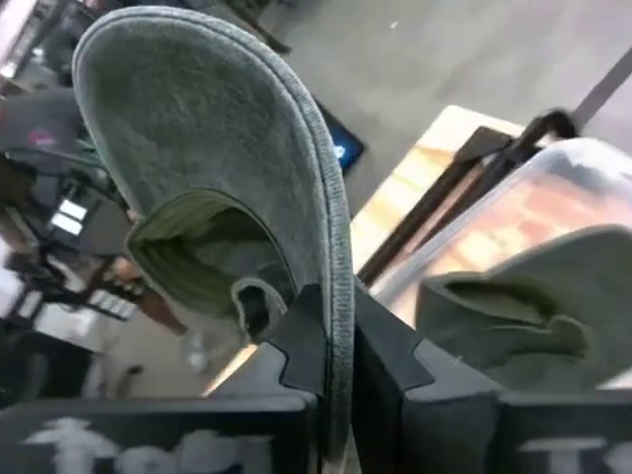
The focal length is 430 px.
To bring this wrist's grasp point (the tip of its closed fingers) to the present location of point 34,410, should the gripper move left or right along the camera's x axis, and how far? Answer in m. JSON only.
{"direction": "left", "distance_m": 0.029}

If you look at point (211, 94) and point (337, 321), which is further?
point (211, 94)

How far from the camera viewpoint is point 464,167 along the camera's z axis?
607 millimetres

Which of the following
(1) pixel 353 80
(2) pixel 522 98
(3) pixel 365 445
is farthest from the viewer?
(1) pixel 353 80

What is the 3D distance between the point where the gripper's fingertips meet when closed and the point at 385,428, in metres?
0.044

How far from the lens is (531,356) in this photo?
1.340 feet

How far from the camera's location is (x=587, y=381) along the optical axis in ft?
1.244

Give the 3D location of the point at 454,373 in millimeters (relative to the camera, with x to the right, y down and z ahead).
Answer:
(20, 20, 64)

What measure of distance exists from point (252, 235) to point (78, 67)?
9.1 cm

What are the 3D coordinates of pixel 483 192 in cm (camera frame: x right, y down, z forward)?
(22.1, -5.8, 57.3)

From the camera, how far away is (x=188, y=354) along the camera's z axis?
2558 mm

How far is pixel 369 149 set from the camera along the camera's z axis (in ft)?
7.663

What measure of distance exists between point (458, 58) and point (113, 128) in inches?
91.87

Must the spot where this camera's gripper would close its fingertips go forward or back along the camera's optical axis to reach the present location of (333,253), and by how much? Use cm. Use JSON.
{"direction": "back", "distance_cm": 2.2}

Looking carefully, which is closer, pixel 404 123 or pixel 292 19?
pixel 404 123

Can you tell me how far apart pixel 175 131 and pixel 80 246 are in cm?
37.7

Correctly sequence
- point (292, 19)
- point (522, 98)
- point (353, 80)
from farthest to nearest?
point (292, 19) > point (353, 80) > point (522, 98)

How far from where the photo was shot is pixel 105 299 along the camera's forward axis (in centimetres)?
165.7

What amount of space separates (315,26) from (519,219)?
12.492ft

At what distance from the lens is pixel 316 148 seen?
0.094 meters

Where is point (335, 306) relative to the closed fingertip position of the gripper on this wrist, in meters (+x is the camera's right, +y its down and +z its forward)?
(-0.002, -0.005, -0.026)

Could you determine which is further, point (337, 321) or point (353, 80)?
point (353, 80)

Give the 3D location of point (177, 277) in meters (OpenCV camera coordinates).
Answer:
(-0.063, 0.018, 0.191)

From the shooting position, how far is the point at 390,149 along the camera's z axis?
2206mm

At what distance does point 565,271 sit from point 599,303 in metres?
0.041

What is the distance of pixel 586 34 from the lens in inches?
67.20

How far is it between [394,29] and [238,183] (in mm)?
2990
